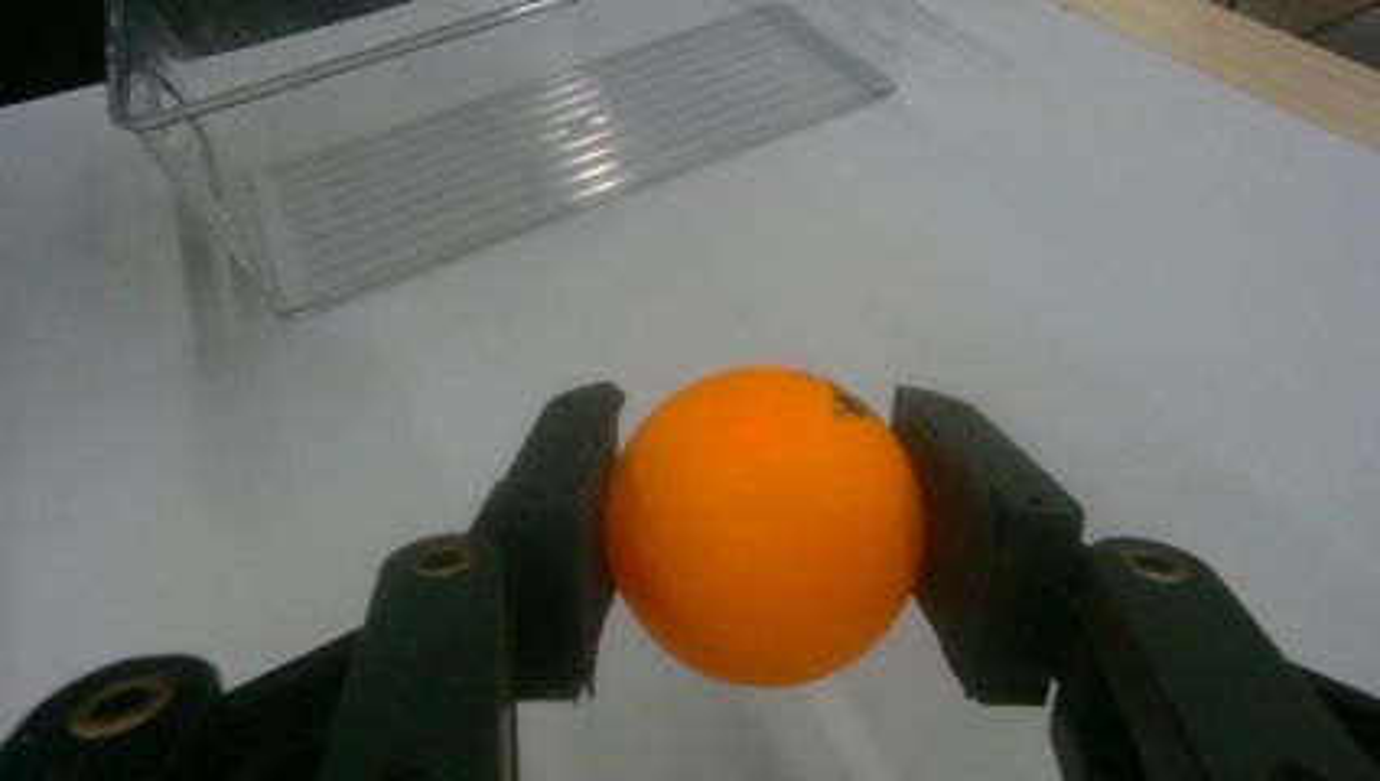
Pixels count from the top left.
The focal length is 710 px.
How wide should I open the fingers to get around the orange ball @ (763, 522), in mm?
37 mm

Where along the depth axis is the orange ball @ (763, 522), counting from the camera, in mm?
75 mm

